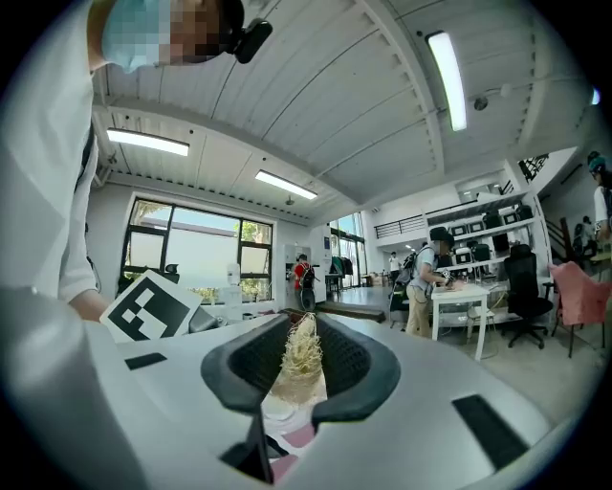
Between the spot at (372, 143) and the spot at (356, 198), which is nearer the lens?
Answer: The spot at (372, 143).
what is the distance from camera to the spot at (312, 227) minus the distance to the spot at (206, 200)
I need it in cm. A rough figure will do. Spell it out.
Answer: One hundred seventy-six centimetres.
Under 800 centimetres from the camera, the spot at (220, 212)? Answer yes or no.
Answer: Yes.
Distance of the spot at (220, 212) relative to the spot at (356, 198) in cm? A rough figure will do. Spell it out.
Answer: Three hundred thirty-eight centimetres.
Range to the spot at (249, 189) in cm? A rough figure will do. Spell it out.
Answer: Two hundred ninety-two centimetres.
